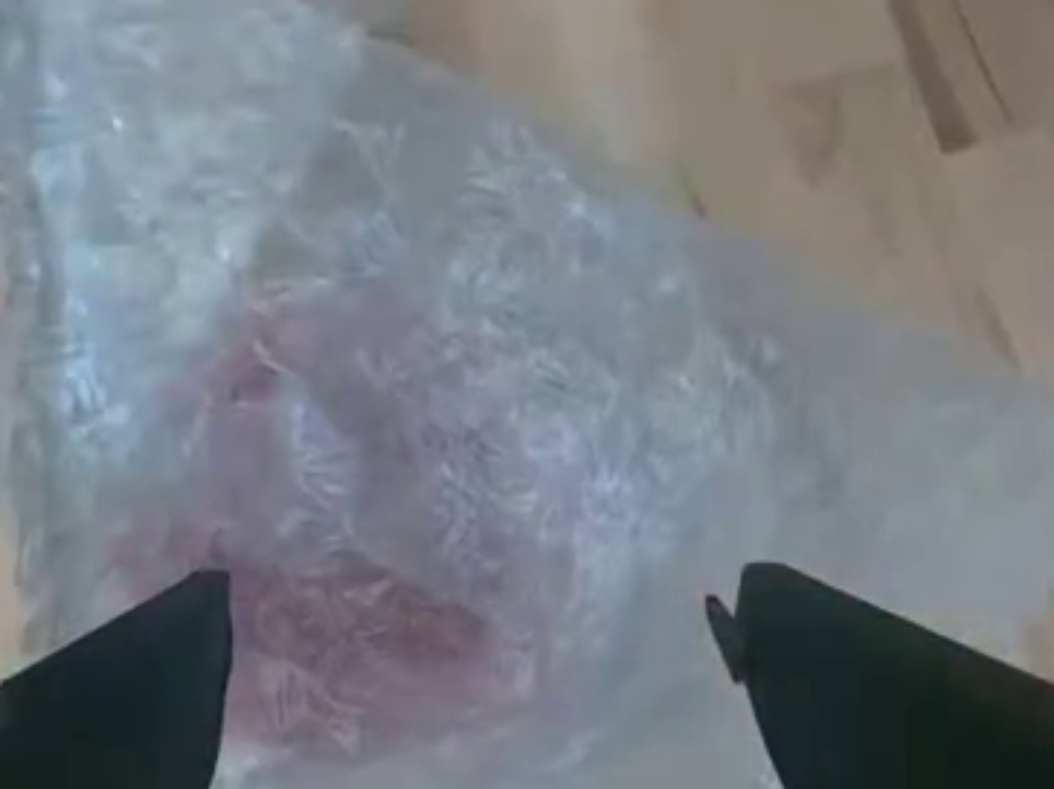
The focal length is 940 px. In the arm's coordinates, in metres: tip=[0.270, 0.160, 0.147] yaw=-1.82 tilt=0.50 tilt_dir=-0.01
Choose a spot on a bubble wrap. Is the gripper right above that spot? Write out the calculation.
Bubble wrap: pixel (387, 375)
Spot straight below the gripper: (505, 575)
Gap right in the image ≈ -0.032 m
Gap up in the image ≈ 0.055 m
Image right, in the arm's axes = (cos(yaw), sin(yaw)) = (cos(-1.82), sin(-1.82)) = (-0.247, -0.969)
Image up, in the arm's axes = (-sin(yaw), cos(yaw)) = (0.969, -0.247)
Move = gap right × image right + gap up × image up = -0.032 × (-0.247, -0.969) + 0.055 × (0.969, -0.247) = (0.061, 0.017) m
New position = tip + move = (0.270, 0.160) + (0.061, 0.017) = (0.331, 0.177) m
Distance to move = √(0.061² + 0.017²) = 0.063 m
Lined up (within 0.02 m)? 0.063 ≥ 0.02, so no
